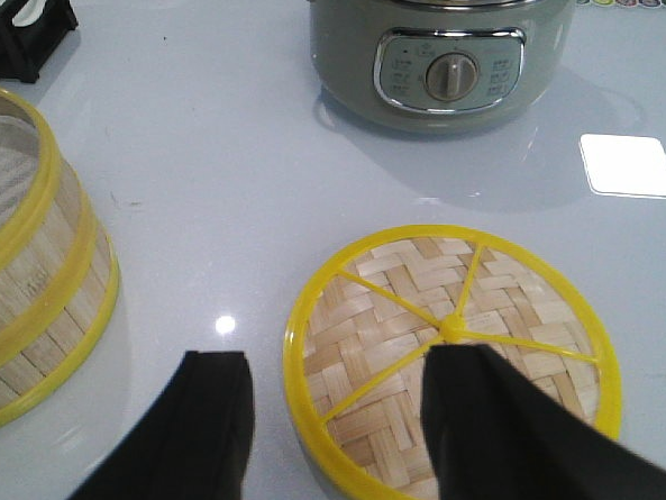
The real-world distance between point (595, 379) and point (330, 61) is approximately 33.7 cm.
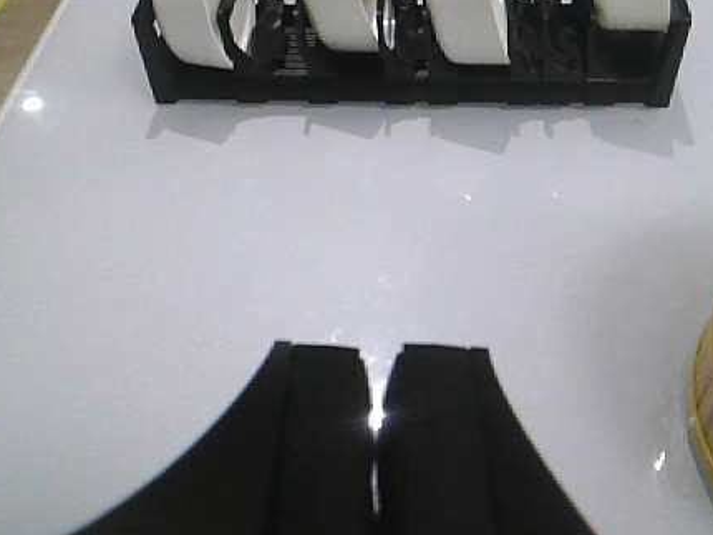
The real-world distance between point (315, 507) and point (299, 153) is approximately 53.3 cm.
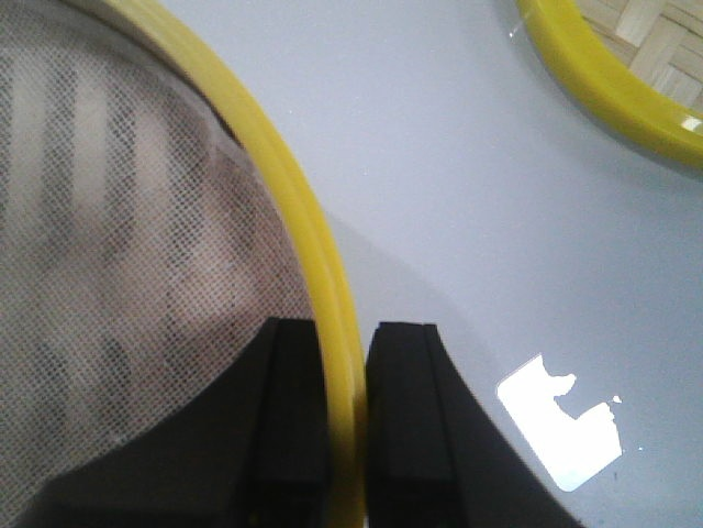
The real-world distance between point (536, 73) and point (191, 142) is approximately 17.5 cm.
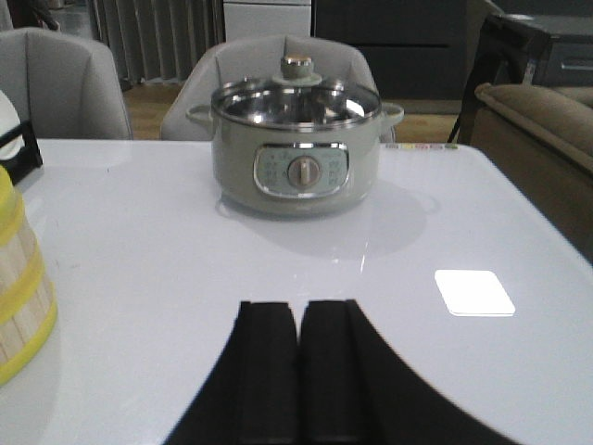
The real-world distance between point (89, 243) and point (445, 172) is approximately 55.7 cm.
